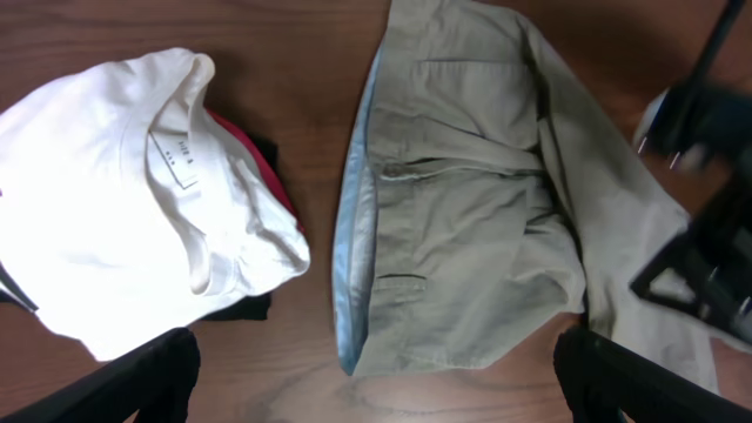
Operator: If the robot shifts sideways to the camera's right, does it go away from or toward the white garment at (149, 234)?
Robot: Away from.
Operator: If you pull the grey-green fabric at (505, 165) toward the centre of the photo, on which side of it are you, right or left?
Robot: Left.
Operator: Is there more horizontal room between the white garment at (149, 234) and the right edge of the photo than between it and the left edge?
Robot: Yes.
